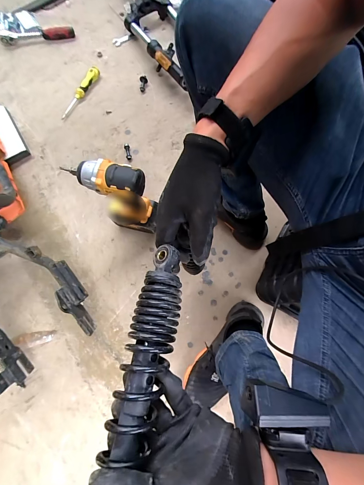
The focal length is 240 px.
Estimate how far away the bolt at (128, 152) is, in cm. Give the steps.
Edge pixels: (125, 143), (129, 161)
Real span across the view ≈ 5.4 cm
Apparent span = sqrt((129 - 125)^2 + (161 - 143)^2) = 18 px
Distance = focal length * real span / apparent span = 240 * 5.4 / 18 = 72.0 cm
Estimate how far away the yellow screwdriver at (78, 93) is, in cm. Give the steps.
Edge pixels: (96, 67), (63, 120)
Real span across the view ≈ 20.1 cm
Apparent span = sqrt((96 - 63)^2 + (120 - 67)^2) = 62 px
Distance = focal length * real span / apparent span = 240 * 20.1 / 62 = 77.8 cm
